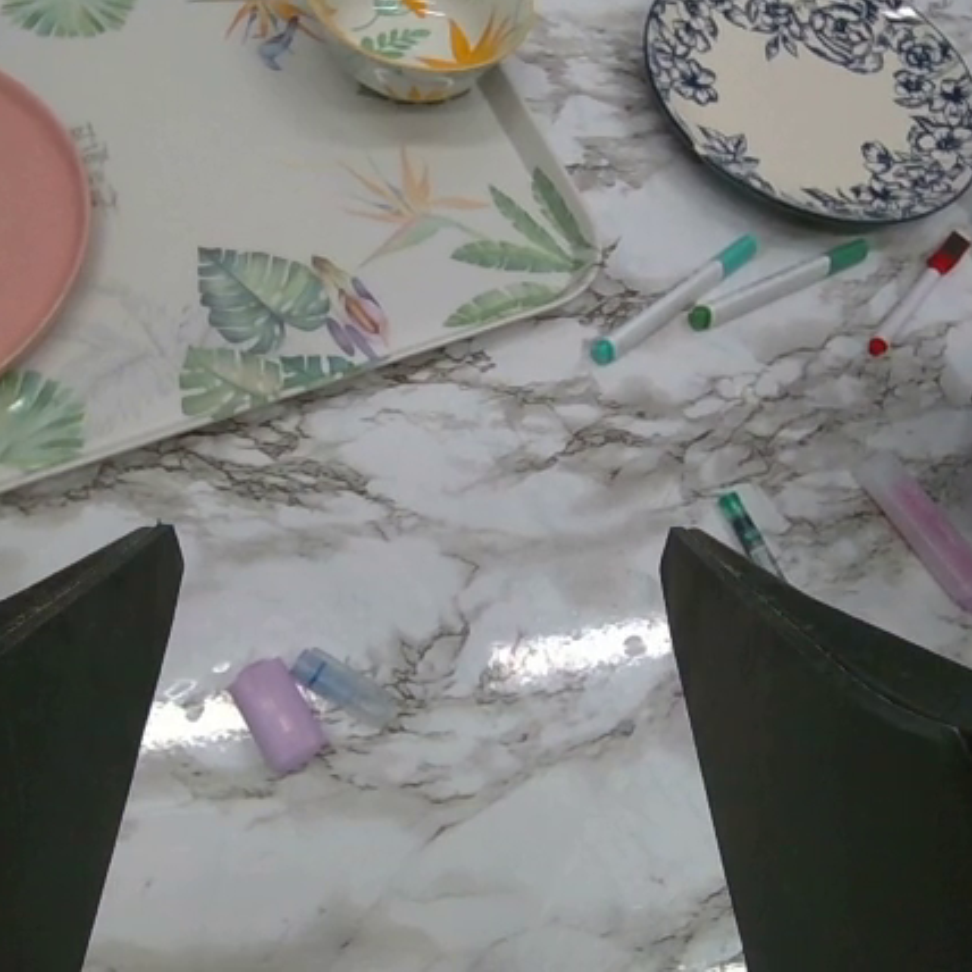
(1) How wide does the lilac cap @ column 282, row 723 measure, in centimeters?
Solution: 2.2 centimeters wide.
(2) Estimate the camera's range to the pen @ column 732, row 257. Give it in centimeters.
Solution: That's 47.9 centimeters.
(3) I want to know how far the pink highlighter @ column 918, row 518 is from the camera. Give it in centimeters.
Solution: Estimated at 42.7 centimeters.
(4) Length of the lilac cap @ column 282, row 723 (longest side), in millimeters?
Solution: 44 millimeters.
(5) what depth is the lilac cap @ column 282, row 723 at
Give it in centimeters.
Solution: I'd say 34.7 centimeters.
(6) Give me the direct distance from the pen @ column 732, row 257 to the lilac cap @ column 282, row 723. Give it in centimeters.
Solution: Looks like 32.9 centimeters.
